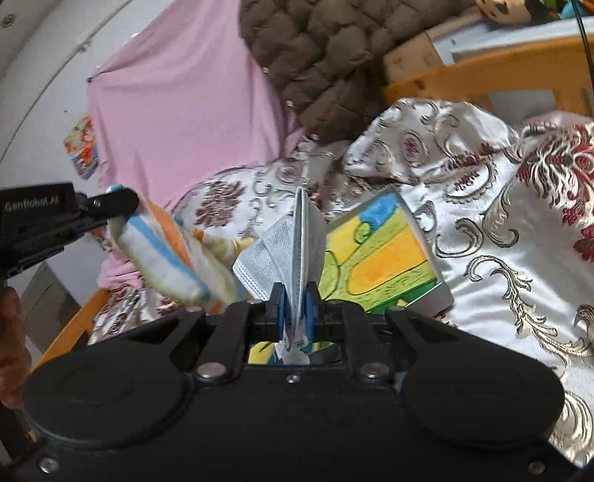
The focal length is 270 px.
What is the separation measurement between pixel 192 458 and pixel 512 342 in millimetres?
255

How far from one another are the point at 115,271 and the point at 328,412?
117.2 centimetres

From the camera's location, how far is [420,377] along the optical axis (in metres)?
0.053

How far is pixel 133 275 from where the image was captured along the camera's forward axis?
2.970ft

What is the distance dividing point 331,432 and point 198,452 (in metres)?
0.024

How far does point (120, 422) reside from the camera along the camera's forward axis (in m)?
0.036

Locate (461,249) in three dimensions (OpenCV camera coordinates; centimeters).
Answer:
(19.0, 1.4, 29.9)

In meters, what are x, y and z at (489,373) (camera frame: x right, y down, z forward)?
(0.044, 0.032, 0.050)

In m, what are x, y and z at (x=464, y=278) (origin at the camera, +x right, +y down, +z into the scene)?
(0.176, 0.044, 0.268)

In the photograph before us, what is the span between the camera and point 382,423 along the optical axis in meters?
0.043

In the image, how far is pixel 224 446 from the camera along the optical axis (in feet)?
0.122

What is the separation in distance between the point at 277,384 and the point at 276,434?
0.047 feet

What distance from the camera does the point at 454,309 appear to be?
0.251 m

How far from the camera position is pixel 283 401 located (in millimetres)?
50

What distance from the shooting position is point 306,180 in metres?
0.823

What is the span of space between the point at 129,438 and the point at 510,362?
8.6 centimetres

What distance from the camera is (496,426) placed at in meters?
0.035

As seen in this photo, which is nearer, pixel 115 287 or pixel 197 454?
pixel 197 454

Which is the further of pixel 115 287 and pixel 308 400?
pixel 115 287

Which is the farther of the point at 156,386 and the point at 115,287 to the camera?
the point at 115,287
